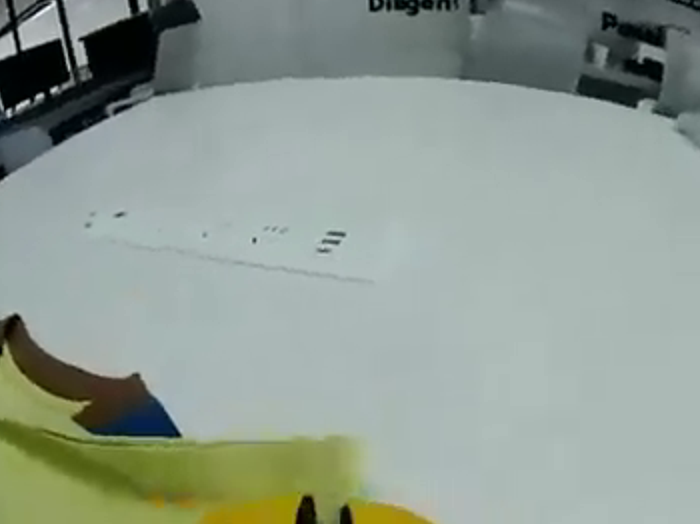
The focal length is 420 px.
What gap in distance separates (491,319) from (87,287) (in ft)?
0.82

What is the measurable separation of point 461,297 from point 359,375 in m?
0.07

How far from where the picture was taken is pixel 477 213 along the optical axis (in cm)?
28.2

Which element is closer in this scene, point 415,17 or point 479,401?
point 479,401

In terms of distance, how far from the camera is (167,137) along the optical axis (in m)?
0.54

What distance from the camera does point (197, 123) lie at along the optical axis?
0.59 m

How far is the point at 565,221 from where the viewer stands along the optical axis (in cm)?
26.9

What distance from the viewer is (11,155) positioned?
169.6 cm

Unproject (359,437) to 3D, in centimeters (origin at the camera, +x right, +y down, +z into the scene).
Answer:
(0.4, 6.5, 14.7)

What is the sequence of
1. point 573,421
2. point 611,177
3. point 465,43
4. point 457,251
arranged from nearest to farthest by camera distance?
point 573,421 → point 457,251 → point 611,177 → point 465,43

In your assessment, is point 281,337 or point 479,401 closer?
point 479,401

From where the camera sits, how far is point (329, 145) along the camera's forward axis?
1.379 feet

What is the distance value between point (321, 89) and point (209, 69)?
1.95m

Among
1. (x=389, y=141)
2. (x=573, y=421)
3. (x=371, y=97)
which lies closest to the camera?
(x=573, y=421)

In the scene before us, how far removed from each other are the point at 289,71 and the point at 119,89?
3.255 ft

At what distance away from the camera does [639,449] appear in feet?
0.41

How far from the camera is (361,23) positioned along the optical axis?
2.13 m

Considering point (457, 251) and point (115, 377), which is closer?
point (115, 377)

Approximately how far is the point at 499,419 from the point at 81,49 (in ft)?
14.97

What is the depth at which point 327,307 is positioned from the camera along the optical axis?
211 mm

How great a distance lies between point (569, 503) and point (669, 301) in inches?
5.84

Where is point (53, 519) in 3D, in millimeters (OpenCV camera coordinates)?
(-106, 90, 102)

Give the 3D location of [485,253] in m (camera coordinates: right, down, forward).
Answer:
(0.080, -0.006, 0.241)
